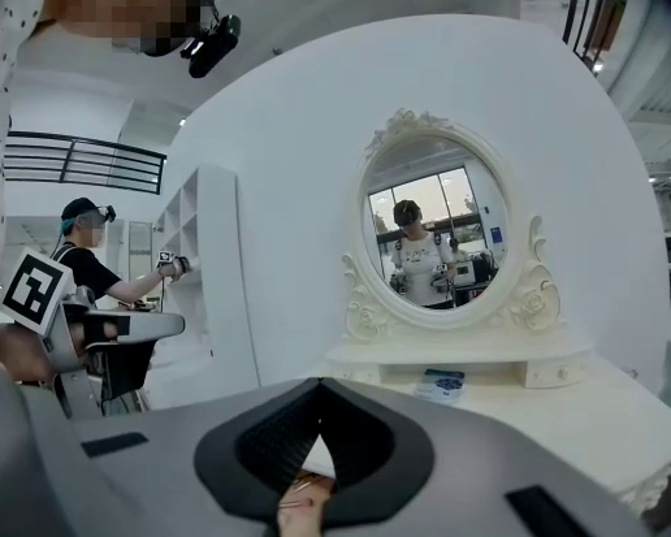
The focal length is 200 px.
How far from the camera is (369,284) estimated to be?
0.64 m

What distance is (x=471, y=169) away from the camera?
1.720 ft

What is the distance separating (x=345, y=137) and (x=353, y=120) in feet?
0.27

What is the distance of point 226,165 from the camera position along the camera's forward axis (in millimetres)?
1211

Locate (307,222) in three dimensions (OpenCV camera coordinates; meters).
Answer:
(-0.118, -0.197, 0.830)

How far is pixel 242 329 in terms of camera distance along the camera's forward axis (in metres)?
1.00

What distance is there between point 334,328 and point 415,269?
376 mm

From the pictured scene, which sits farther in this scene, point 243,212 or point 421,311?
point 243,212

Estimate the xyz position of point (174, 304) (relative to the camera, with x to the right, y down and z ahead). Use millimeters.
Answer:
(-1221, 267, 1206)

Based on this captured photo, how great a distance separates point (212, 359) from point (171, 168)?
2.85 m

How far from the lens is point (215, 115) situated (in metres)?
1.41

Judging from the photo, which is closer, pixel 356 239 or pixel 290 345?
pixel 356 239

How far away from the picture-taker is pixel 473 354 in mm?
414

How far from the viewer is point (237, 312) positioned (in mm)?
994

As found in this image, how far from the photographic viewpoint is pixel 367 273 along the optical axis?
64.2 centimetres

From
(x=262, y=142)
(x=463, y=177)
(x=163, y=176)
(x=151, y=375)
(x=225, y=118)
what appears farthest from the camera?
(x=163, y=176)

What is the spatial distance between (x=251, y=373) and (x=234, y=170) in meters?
1.29

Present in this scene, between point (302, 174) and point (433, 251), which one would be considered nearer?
point (433, 251)

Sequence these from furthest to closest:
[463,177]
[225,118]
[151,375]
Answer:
1. [225,118]
2. [151,375]
3. [463,177]

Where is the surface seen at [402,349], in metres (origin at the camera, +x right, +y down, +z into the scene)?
(0.202, 0.236, 0.545)

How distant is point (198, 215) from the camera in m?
0.89

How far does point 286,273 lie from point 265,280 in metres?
0.16

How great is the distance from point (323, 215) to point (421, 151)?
433 mm
